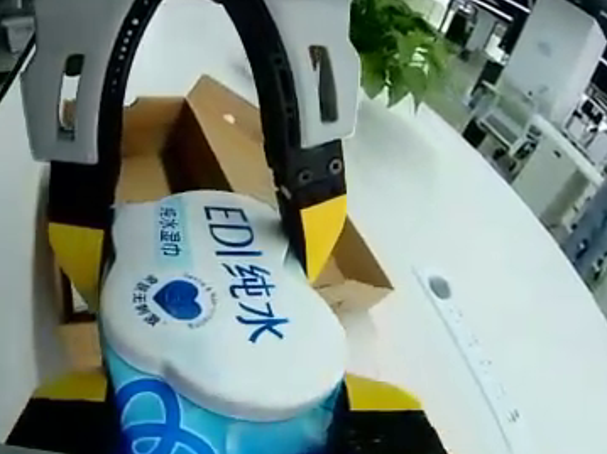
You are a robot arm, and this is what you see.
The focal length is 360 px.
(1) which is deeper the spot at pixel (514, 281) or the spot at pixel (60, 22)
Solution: the spot at pixel (514, 281)
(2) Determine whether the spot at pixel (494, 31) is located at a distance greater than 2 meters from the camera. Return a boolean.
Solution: true
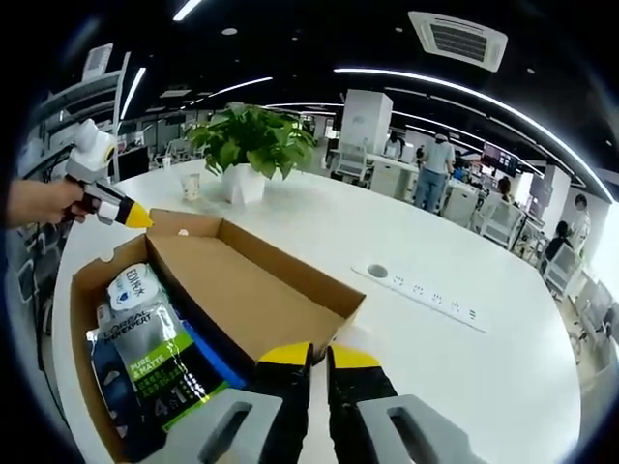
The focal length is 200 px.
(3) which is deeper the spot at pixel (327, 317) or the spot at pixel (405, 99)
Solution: the spot at pixel (405, 99)
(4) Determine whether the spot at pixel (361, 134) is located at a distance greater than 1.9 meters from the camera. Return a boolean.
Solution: true
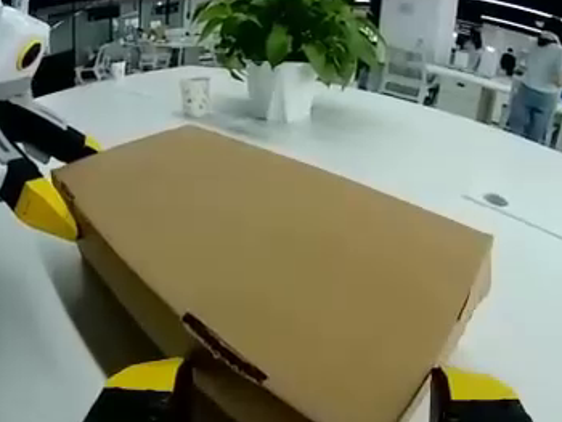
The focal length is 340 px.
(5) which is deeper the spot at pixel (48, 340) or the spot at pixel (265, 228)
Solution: the spot at pixel (48, 340)
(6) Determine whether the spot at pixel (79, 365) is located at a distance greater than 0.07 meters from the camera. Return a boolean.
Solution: true
